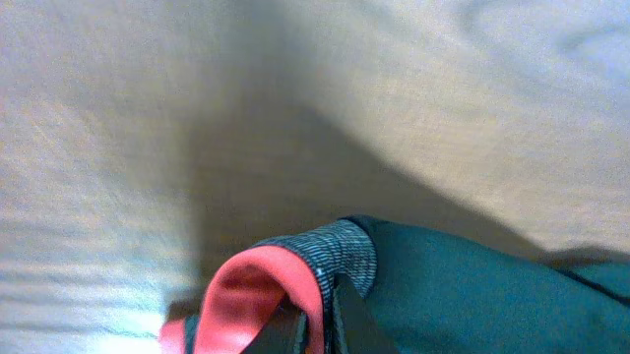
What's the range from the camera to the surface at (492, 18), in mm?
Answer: Roughly 241 millimetres from the viewpoint.
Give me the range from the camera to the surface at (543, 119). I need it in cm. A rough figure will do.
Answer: 25 centimetres from the camera.
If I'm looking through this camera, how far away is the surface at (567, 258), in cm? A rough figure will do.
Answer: Roughly 24 centimetres from the viewpoint.
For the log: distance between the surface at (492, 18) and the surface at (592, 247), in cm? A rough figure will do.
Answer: That's roughly 19 centimetres.
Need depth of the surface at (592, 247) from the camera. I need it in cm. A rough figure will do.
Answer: It's about 25 centimetres away.
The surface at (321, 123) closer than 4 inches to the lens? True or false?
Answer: false
